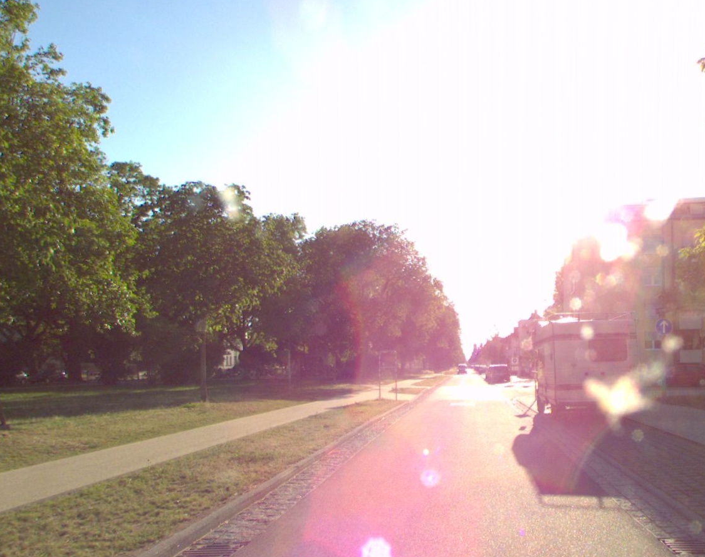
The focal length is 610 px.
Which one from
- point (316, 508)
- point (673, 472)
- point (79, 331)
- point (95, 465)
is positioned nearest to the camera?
point (316, 508)

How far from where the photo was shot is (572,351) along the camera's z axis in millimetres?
14420

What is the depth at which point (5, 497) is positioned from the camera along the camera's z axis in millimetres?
7233

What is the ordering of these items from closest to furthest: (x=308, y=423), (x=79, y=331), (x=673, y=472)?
(x=673, y=472) < (x=308, y=423) < (x=79, y=331)

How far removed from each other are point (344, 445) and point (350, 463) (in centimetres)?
244

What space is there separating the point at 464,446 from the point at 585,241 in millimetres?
43938

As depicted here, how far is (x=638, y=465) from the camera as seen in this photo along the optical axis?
27.3ft

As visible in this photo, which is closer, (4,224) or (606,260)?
(4,224)

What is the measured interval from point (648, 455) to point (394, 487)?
447 cm

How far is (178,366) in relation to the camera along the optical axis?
4365 cm

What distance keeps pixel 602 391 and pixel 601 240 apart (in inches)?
1555

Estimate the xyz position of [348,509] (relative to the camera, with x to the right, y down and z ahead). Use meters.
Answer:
(-0.03, 2.53, 6.62)

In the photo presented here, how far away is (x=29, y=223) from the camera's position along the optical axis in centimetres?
1189

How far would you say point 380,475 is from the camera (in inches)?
337

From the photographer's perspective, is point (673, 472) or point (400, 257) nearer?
point (673, 472)

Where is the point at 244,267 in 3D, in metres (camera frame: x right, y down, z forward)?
(-3.13, -0.23, 19.99)

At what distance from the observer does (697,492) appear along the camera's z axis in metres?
6.31

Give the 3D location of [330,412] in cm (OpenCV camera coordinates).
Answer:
(-58, 416, 1919)

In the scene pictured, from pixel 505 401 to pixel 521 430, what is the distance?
1188 cm

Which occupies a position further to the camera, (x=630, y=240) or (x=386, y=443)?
(x=630, y=240)

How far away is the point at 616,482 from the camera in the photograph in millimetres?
7345

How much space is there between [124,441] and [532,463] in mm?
7949

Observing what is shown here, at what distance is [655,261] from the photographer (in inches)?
1912
